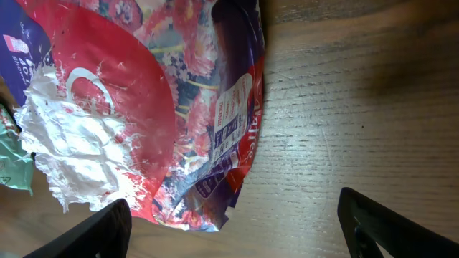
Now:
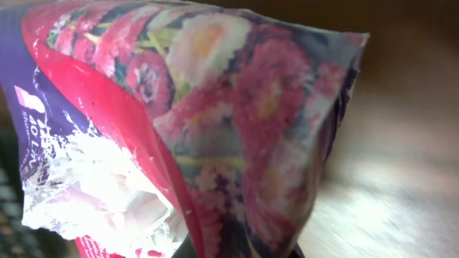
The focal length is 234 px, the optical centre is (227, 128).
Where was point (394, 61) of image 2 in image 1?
out of view
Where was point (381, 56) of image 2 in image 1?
out of view
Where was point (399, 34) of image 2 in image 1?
out of view
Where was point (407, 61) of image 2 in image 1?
out of view
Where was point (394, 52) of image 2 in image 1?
out of view
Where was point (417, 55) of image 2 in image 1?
out of view
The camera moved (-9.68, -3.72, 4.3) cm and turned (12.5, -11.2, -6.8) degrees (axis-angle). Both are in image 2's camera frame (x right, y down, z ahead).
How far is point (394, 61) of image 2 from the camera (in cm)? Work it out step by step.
In image 1: out of view, so can't triangulate
Estimated depth ≈ 9.7 cm
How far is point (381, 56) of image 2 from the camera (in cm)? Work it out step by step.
In image 1: out of view, so can't triangulate
Estimated depth ≈ 9.9 cm
